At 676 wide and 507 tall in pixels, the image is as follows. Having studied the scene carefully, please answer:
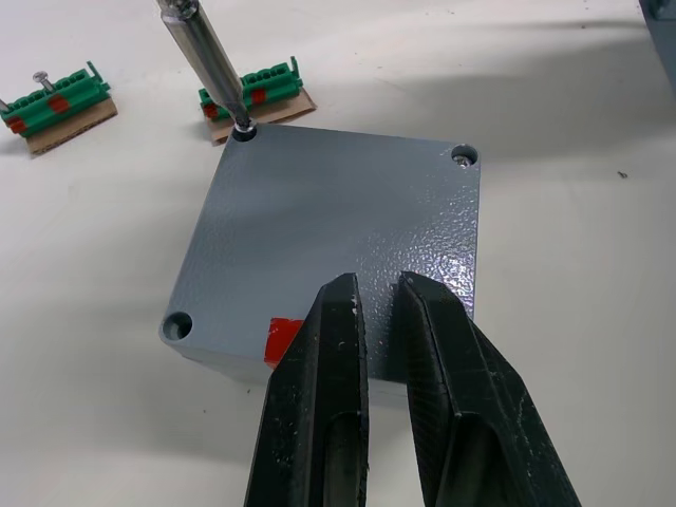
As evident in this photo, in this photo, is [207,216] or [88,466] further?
[88,466]

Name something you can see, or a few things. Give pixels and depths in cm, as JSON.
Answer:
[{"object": "lid", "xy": [339, 232], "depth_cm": 11.1}]

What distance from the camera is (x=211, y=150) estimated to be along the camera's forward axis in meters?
0.210

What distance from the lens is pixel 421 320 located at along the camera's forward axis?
0.076 meters

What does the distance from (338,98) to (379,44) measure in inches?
1.80

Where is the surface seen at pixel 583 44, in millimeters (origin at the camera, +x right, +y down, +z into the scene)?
(134, -114, 226)

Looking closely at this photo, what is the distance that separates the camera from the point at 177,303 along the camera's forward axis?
4.11 inches

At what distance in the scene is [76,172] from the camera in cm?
21.1

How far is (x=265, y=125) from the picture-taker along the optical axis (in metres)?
0.126

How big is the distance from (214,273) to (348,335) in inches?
1.98

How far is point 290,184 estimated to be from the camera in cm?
11.7

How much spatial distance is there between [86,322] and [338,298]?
0.452ft

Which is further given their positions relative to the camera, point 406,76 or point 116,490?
point 406,76

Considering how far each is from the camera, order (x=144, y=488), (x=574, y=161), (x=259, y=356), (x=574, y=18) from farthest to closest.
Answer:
(x=574, y=18) > (x=574, y=161) > (x=144, y=488) > (x=259, y=356)

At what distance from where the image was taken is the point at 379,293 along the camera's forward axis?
103 mm

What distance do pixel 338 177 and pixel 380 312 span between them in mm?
41

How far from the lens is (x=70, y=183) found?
0.683 ft

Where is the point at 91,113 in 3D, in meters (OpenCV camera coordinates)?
(-0.130, -0.071, 0.210)
